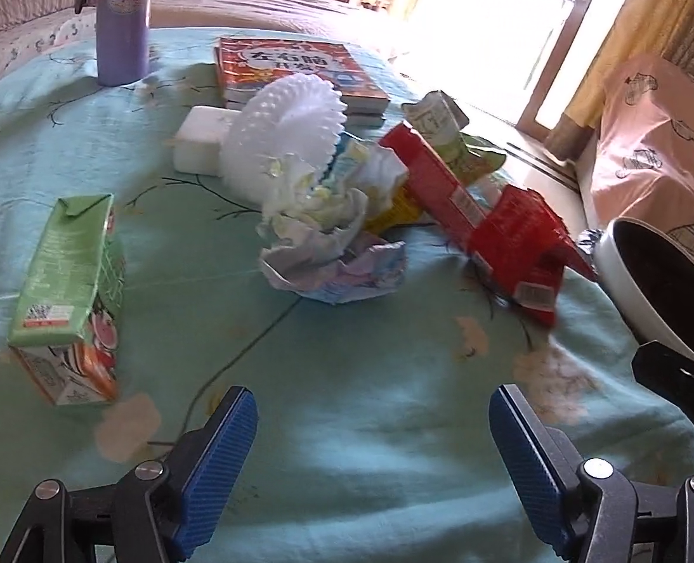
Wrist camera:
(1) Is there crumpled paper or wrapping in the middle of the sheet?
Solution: Yes, a crumpled pale piece lies near the middle.
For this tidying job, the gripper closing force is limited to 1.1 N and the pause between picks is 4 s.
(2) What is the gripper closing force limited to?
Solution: 1.1 N
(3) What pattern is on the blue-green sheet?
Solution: It has thin dark branch-like lines and some pale peach-coloured patches.
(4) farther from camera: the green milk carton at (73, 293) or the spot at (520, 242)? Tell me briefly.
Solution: The spot at (520, 242) sits farther back.
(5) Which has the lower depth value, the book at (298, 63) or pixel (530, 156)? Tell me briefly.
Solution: It's the book at (298, 63).
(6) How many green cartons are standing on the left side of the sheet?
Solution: There is one green carton on the left.
